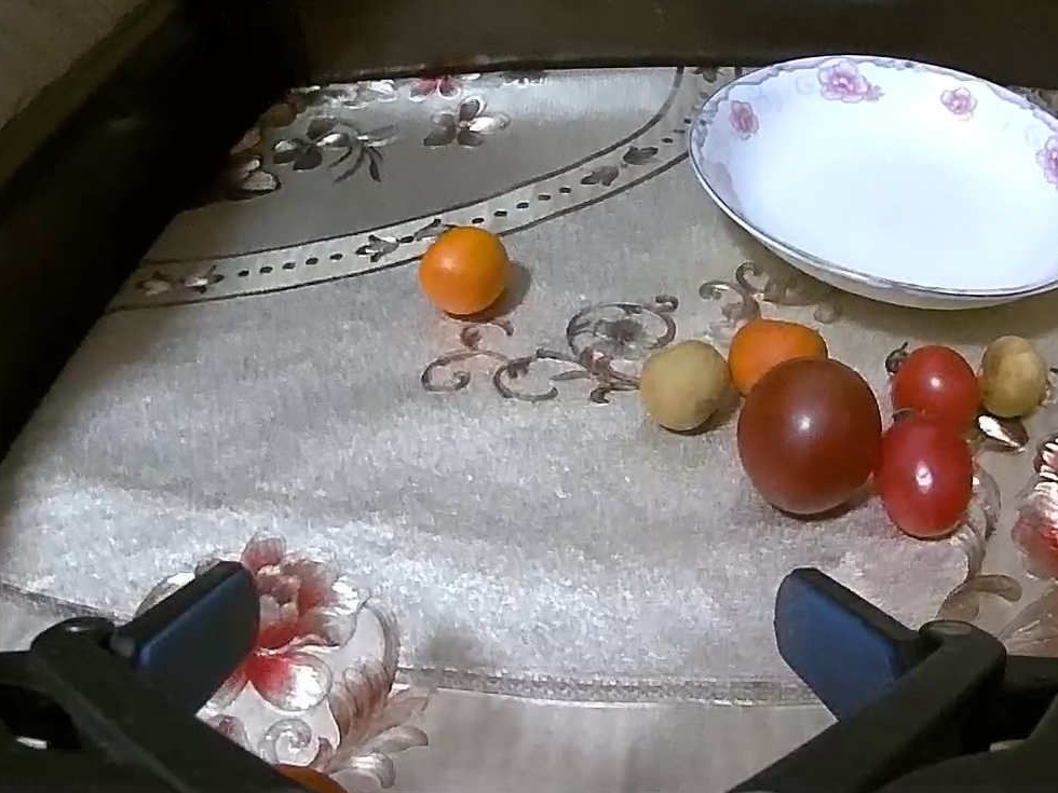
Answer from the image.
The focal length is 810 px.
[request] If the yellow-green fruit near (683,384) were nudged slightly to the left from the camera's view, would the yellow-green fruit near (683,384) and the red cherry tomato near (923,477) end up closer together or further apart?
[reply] further apart
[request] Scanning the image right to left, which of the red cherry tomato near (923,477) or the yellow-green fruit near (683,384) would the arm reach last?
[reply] the yellow-green fruit
